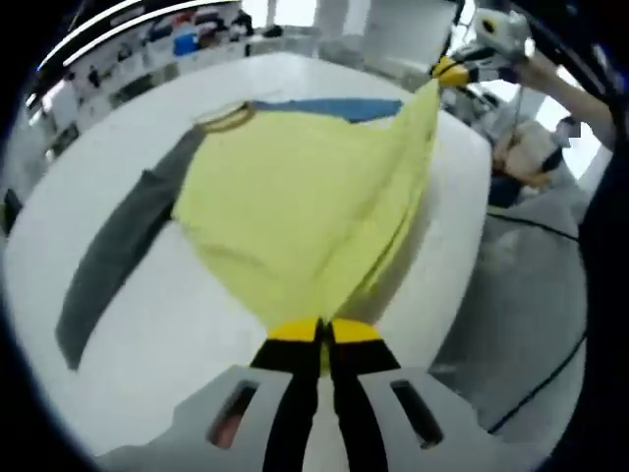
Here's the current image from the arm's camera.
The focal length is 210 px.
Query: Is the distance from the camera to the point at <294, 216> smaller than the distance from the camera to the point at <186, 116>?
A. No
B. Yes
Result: B
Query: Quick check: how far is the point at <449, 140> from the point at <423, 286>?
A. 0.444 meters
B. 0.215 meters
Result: A
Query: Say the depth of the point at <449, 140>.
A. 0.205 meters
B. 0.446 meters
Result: B
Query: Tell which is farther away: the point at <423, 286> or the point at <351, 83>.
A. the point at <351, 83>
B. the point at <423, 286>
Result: A
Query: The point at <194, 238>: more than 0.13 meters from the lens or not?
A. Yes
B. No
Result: A
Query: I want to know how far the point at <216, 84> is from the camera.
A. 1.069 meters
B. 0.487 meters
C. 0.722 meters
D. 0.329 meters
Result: B
